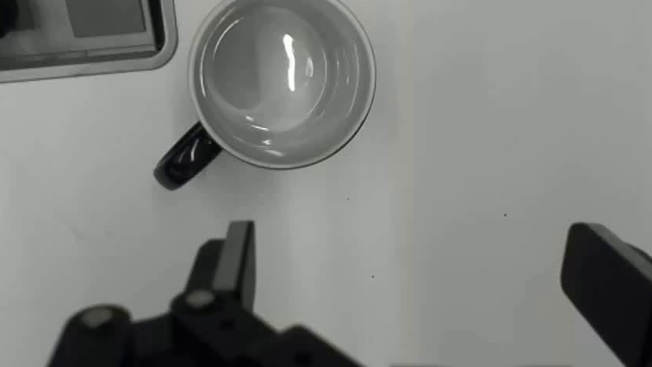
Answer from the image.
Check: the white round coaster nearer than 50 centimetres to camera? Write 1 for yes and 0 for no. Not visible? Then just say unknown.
unknown

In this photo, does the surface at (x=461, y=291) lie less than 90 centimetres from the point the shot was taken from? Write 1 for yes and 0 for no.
1

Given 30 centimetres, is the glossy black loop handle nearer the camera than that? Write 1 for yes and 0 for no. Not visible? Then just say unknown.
1

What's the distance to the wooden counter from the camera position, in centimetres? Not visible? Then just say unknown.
unknown

